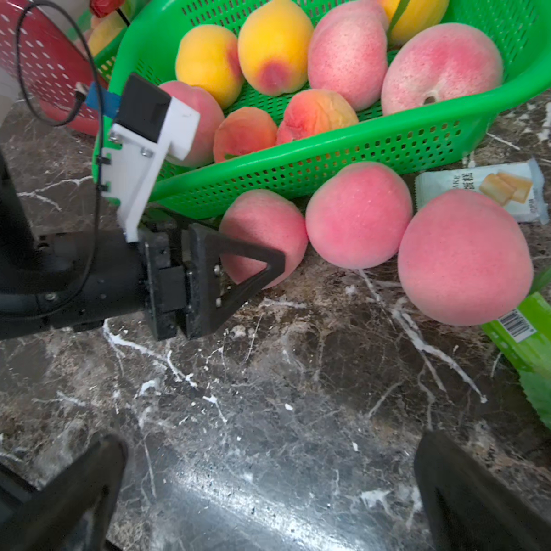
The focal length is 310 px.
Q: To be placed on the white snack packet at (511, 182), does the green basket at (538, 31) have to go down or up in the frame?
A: Down
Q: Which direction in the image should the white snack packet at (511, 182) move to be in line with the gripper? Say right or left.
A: Left
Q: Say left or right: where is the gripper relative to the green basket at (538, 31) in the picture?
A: Left
